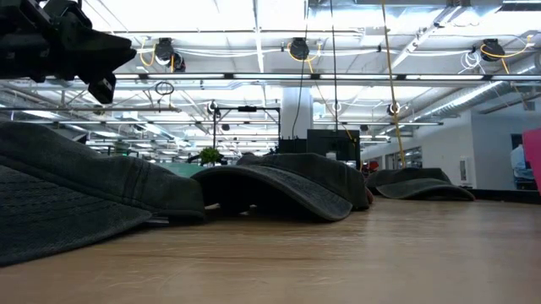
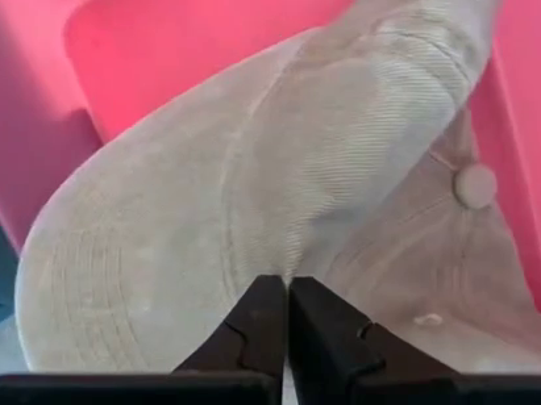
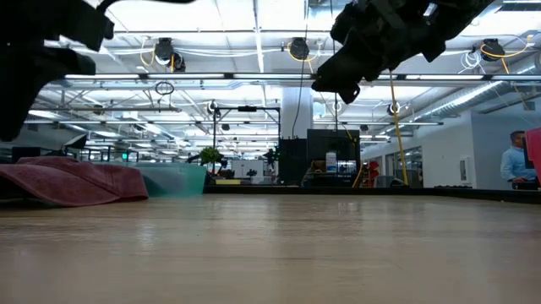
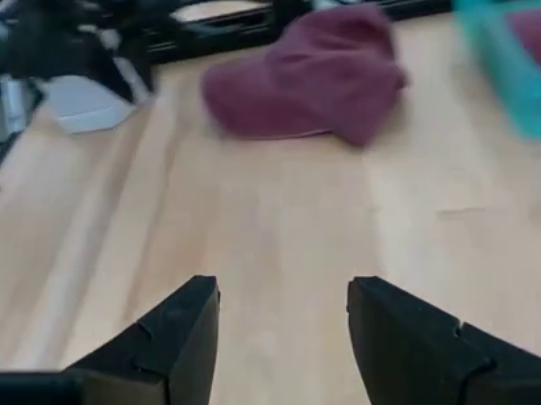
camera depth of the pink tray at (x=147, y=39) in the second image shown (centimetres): 19
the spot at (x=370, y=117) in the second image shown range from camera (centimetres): 12
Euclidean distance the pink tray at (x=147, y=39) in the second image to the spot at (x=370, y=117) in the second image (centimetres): 12
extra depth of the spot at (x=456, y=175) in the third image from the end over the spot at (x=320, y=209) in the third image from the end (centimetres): 5
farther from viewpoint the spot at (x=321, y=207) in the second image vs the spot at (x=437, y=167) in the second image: spot at (x=437, y=167) in the second image
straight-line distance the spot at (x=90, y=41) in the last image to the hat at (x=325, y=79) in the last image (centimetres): 21
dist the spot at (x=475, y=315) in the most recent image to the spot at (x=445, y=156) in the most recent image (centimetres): 15
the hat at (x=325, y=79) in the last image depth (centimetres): 40
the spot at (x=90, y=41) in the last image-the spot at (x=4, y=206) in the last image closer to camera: spot at (x=90, y=41) in the last image
